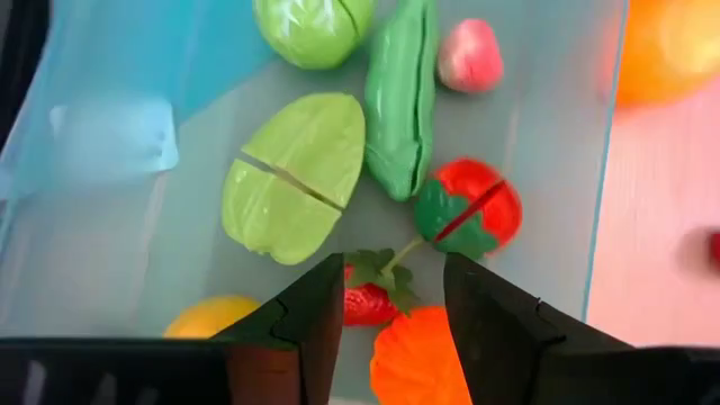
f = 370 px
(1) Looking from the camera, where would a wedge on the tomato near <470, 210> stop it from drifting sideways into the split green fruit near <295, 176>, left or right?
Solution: left
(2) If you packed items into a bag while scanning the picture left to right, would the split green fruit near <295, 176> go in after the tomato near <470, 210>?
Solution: no
